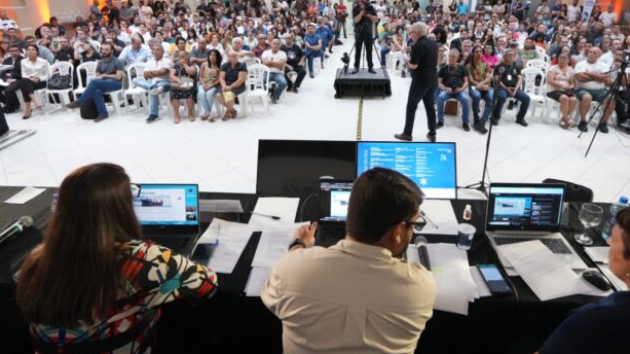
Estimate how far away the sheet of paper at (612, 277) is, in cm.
177.5
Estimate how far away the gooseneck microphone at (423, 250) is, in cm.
187.1
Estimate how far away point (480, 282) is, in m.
1.745
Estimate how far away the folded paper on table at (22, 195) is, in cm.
243.6
